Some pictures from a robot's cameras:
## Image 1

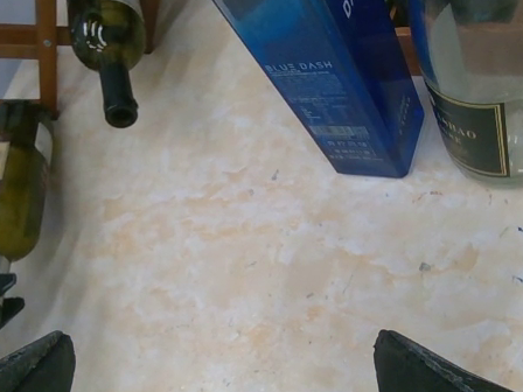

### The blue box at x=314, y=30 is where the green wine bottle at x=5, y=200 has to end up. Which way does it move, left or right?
Right

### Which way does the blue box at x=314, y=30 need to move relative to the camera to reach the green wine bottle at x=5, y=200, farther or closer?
Farther

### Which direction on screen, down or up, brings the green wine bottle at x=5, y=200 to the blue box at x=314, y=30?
Up

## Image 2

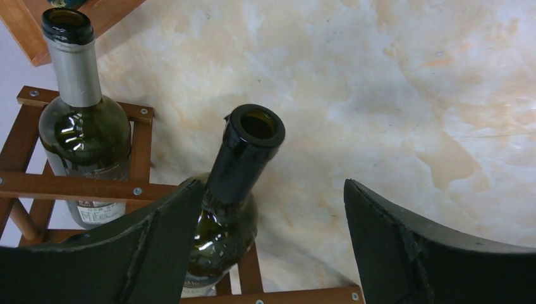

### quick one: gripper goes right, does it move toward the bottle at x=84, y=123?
No

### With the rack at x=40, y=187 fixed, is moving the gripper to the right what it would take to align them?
No

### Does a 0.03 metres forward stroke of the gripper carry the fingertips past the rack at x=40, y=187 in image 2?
No

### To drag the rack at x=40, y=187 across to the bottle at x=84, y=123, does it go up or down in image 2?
Up

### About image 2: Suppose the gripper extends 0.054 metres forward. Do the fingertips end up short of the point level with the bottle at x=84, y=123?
Yes

